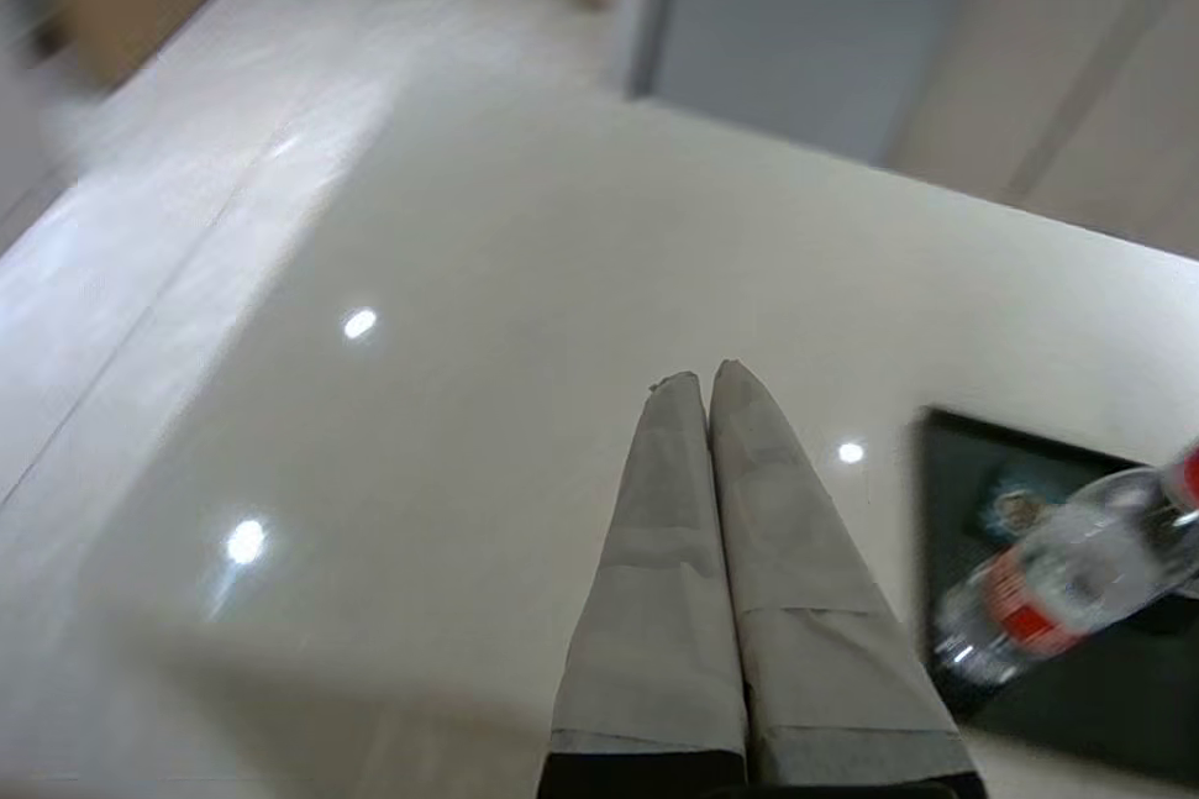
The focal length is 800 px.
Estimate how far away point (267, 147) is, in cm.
183.8
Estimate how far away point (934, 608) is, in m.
0.511
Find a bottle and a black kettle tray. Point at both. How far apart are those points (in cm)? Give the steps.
Bottle: pixel (1121, 543), depth ≈ 38.0 cm
Black kettle tray: pixel (1121, 704), depth ≈ 50.4 cm
Difference in the image plane ≈ 14.1 cm
Depth difference = 50.4 - 38.0 = 12.4 cm
Distance = √(difference in the image plane² + depth difference²) = √(14.1² + 12.4²) = 18.8 cm
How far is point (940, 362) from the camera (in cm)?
64.9
